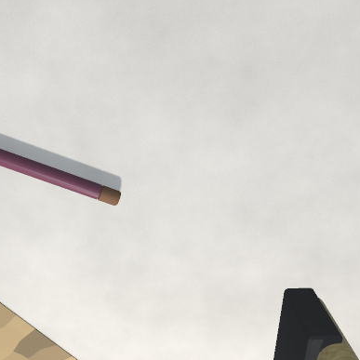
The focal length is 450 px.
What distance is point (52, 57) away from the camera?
9.53 inches

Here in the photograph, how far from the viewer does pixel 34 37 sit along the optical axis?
0.237 m

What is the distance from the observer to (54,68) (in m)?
0.245

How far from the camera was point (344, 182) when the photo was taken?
292 mm

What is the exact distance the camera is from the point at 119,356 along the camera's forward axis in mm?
335

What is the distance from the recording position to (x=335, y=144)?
0.922 ft

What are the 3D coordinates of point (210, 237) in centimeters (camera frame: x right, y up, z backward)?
(2.0, -3.8, -30.0)

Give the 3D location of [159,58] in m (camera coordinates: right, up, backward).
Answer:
(-0.012, 0.067, -0.249)

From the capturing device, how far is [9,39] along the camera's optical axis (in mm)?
236

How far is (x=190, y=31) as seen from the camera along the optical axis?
24.5 centimetres
